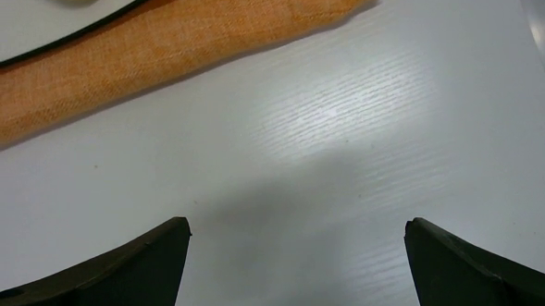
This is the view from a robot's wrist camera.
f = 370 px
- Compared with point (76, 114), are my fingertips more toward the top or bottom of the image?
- Bottom.
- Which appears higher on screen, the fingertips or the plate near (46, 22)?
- The plate near (46, 22).
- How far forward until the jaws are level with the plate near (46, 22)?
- Roughly 15 centimetres.
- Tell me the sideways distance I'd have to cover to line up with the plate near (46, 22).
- 16 centimetres to the left.
